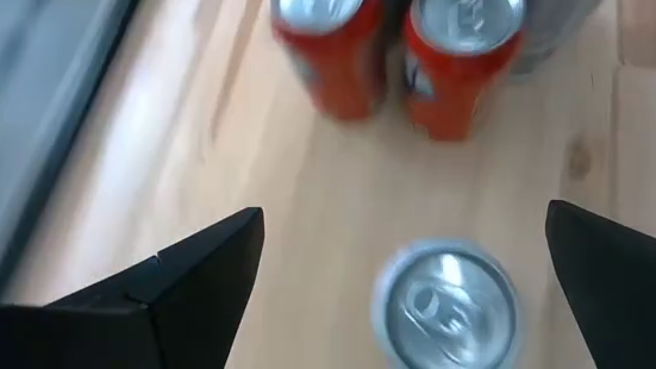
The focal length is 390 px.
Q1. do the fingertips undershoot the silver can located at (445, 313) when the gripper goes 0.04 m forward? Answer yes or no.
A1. No

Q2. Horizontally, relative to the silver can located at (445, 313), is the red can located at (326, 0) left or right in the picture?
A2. Left

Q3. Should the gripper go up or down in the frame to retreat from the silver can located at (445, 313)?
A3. Up

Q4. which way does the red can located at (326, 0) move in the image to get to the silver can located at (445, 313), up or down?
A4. Down

